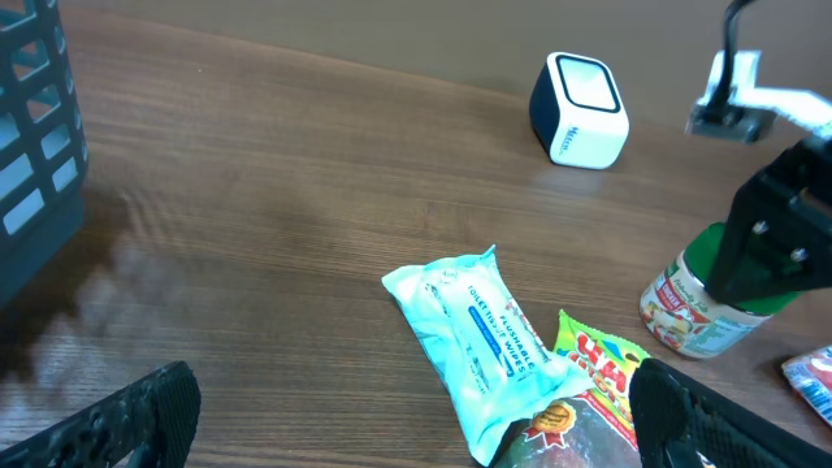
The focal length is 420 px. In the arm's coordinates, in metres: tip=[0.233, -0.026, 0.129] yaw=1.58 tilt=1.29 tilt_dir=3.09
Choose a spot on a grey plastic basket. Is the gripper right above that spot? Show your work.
Grey plastic basket: at (42, 135)
Spot straight below the gripper: below the picture
Offset right in the picture: about -0.183 m
Offset up in the picture: about 0.143 m
Picture right, in the arm's axes = (cos(yaw), sin(yaw)) = (cos(1.58), sin(1.58)) = (-0.009, 1.000)
Picture up, in the arm's axes = (-sin(yaw), cos(yaw)) = (-1.000, -0.009)
Move = offset right * picture right + offset up * picture up = -0.183 * (-0.009, 1.000) + 0.143 * (-1.000, -0.009) = (-0.141, -0.184) m
Target = tip + move = (0.233, -0.026) + (-0.141, -0.184) = (0.092, -0.210) m
Length of the move = sqrt((-0.141)^2 + (-0.184)^2) = 0.232 m
Lined up (within 0.02 m)? 0.232 >= 0.02, so no
